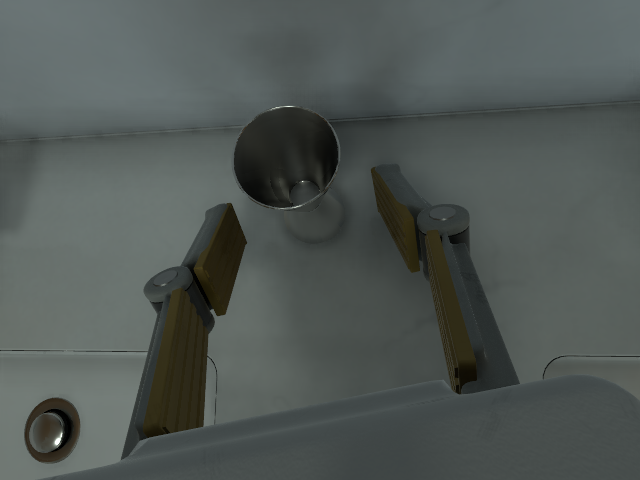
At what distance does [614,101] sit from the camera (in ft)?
0.722

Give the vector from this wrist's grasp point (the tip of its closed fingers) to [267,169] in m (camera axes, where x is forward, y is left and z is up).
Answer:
(-0.001, 0.018, 0.024)

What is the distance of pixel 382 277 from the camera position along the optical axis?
0.714ft

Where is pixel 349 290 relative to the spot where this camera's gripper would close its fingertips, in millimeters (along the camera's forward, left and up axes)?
(46, -24, -39)

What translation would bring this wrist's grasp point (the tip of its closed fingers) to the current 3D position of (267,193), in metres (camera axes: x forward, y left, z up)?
(-0.004, 0.018, 0.013)

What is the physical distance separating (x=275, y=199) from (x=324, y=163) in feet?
0.093

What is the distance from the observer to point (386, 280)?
8.54 inches

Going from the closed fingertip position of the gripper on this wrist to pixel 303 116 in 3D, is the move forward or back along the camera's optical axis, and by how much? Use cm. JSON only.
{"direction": "back", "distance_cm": 2.1}

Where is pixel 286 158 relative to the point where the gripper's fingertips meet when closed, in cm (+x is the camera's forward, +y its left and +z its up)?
(0.4, 1.0, 3.1)

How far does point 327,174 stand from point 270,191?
0.028m

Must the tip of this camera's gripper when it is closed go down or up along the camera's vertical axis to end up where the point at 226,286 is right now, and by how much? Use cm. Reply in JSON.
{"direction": "down", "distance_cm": 2.8}

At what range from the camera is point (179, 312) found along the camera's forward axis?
0.115 meters

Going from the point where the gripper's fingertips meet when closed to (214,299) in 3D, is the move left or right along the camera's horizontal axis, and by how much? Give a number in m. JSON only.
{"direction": "left", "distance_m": 0.035}

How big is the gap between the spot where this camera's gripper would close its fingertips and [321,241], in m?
0.053

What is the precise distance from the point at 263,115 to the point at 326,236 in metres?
0.090

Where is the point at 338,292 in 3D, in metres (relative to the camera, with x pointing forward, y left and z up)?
(0.219, -0.011, -0.031)

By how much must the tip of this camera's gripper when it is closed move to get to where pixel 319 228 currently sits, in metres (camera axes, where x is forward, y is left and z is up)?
(0.039, -0.006, -0.002)

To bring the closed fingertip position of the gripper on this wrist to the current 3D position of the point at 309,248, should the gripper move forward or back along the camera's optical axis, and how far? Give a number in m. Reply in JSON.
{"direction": "forward", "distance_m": 0.054}

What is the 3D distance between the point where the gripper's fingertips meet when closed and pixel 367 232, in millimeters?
63

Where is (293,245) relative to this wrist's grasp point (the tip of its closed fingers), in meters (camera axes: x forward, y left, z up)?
(0.055, 0.010, -0.012)
